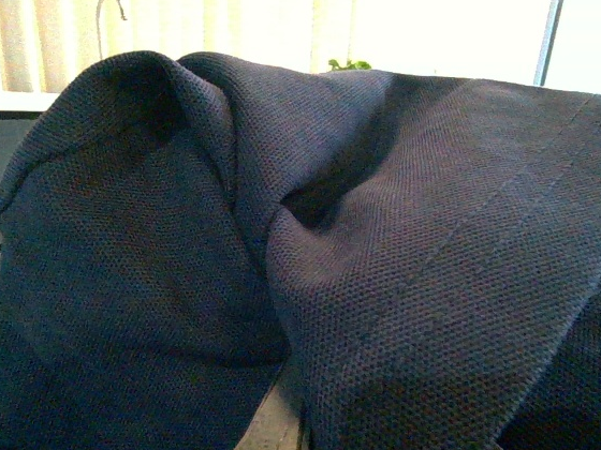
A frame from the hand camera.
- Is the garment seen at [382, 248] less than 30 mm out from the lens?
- No.
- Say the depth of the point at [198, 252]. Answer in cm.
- 9.4 cm.
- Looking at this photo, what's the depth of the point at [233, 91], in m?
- 0.096 m.
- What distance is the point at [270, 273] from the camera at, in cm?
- 8.0 cm.
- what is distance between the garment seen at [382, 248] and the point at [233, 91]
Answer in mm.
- 50 mm.
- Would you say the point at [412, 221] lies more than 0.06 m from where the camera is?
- Yes.
